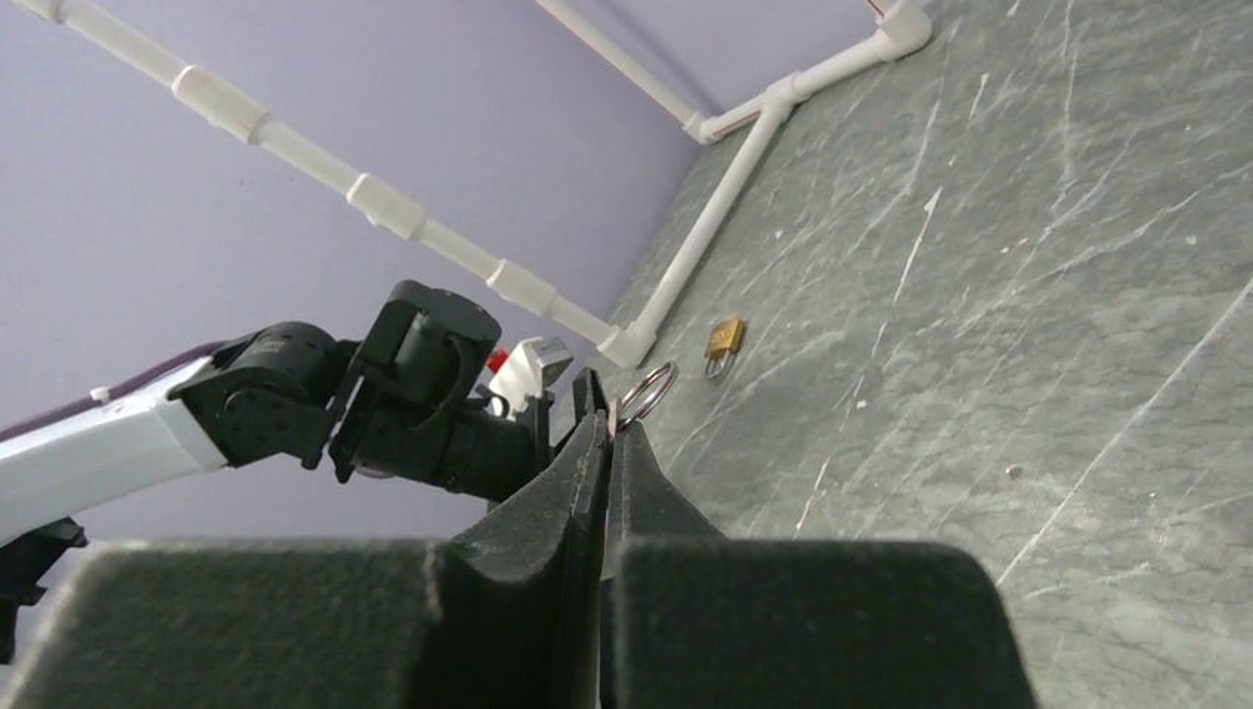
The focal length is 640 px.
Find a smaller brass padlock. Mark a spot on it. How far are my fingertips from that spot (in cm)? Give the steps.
Where the fingertips would meet: pixel (613, 432), depth ≈ 14.9 cm
Smaller brass padlock: pixel (724, 346), depth ≈ 55.9 cm
Ahead = object depth - fingertip depth = 55.9 - 14.9 = 41.0 cm
Right of the fingertips ≈ 8.1 cm
Down from the fingertips ≈ -2.3 cm
Total distance = √(ahead² + right² + down²) = √(41.0² + 8.1² + (-2.3)²) = 41.9 cm
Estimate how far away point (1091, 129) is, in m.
0.37
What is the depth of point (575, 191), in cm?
88.5
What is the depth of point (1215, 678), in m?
0.20
